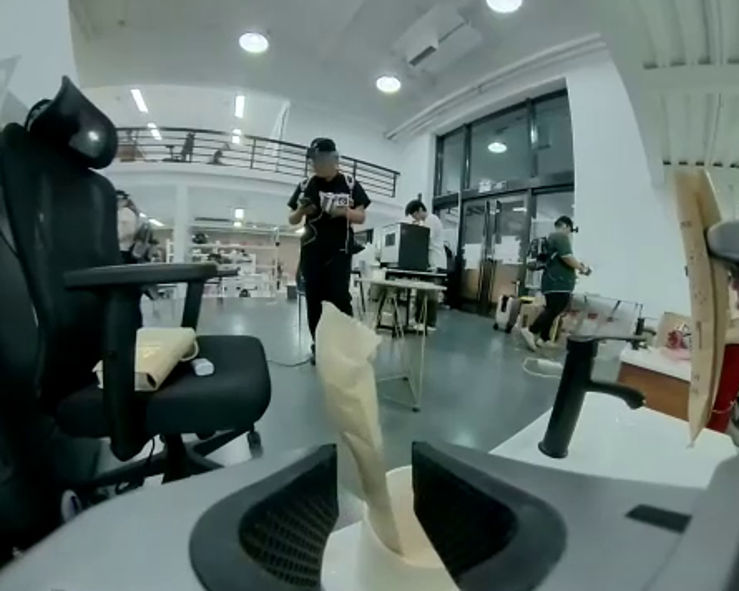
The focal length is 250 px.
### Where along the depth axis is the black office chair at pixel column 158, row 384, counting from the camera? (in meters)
0.39 meters

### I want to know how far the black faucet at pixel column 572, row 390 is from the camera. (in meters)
0.27 meters

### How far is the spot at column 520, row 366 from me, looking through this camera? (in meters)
1.99 meters

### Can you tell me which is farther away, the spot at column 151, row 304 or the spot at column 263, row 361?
the spot at column 151, row 304

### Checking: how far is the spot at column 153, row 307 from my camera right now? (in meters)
3.20 meters

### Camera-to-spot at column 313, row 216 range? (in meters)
1.64 meters

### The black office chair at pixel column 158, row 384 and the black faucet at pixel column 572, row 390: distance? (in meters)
0.72 meters

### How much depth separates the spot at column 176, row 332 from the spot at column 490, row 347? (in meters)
1.95 meters

